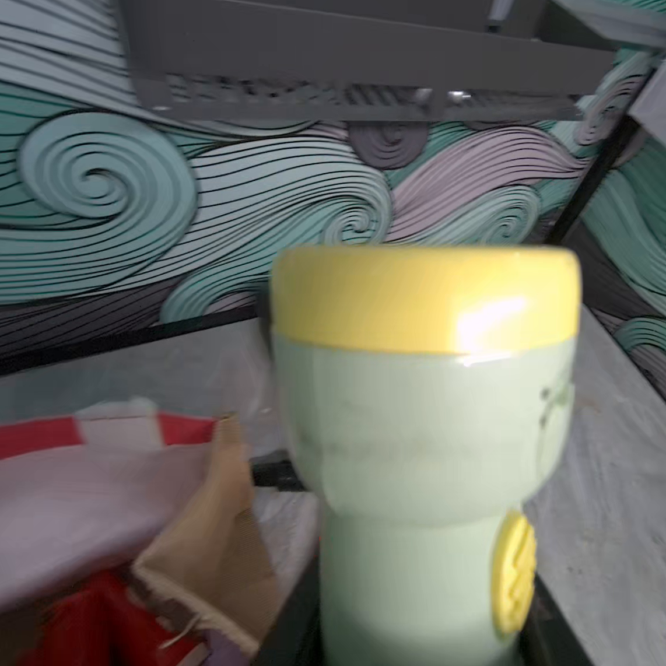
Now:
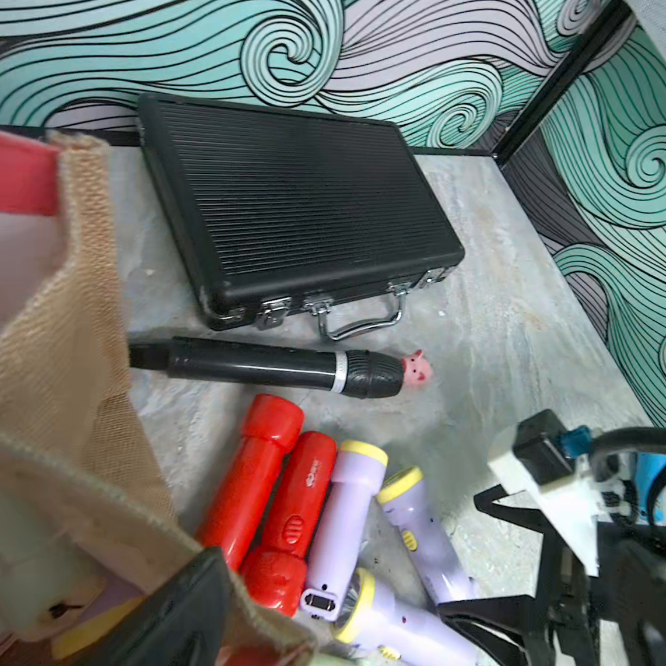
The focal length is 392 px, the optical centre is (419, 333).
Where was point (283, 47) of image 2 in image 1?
[350, 226]
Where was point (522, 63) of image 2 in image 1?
[552, 175]
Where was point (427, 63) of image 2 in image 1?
[465, 200]
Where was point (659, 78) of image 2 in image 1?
out of view
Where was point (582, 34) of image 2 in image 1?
[605, 139]
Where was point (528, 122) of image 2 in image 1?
[570, 214]
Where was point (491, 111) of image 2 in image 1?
[533, 215]
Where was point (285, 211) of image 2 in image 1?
hidden
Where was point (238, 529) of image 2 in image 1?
hidden
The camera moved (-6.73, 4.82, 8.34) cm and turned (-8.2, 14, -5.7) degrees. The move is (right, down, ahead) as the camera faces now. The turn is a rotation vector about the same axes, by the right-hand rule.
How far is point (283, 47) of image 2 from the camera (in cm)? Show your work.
In image 1: (350, 226)
Lens distortion: small, but non-square pixels can throw off triangulation
Depth by eye ≈ 42.4 cm
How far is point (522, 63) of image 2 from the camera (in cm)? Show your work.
In image 1: (552, 175)
Lens distortion: small, but non-square pixels can throw off triangulation
Depth by eye ≈ 62.8 cm
